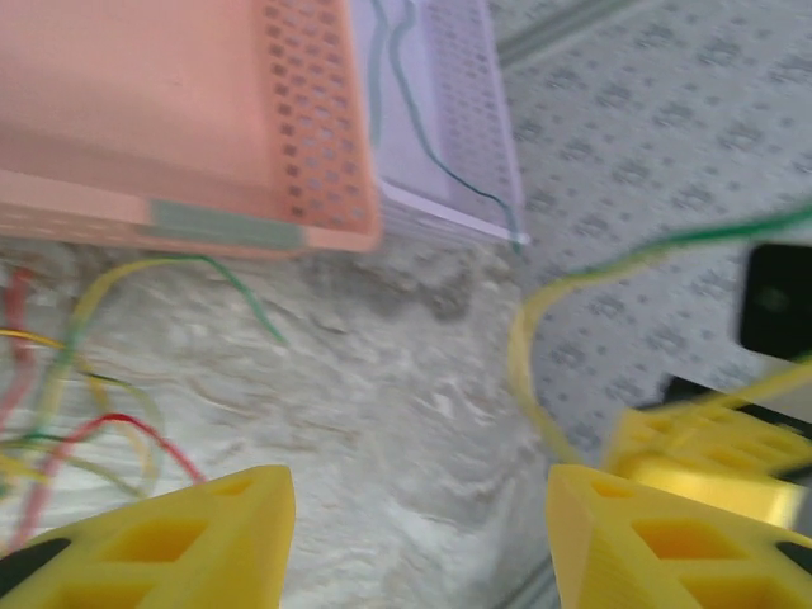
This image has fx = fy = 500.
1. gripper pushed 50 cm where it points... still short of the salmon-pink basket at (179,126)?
no
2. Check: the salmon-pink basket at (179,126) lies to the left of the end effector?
yes
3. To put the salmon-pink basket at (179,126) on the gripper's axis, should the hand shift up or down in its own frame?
up
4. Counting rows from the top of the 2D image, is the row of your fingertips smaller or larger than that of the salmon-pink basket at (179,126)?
larger
